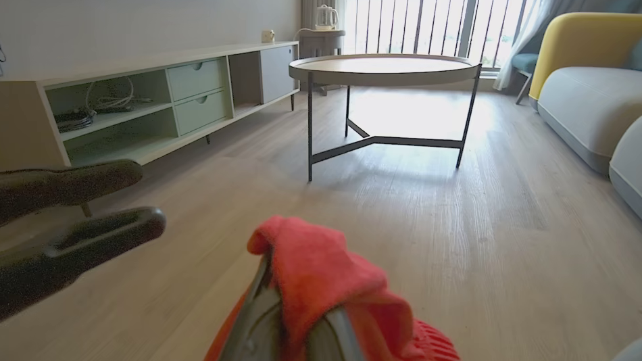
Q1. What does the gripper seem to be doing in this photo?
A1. Carrying a piece of red fabric

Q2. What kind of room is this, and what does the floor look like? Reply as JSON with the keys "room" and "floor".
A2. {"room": "living room", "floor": "light wood-look planks"}

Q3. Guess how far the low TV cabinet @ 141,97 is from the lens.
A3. The low TV cabinet @ 141,97 sits about 1.42 m away.

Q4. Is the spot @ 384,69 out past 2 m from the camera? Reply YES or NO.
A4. NO

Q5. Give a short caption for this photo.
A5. Gripper with red cloth in a bright living room

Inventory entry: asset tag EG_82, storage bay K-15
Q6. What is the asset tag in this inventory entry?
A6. The asset tag is EG_82.

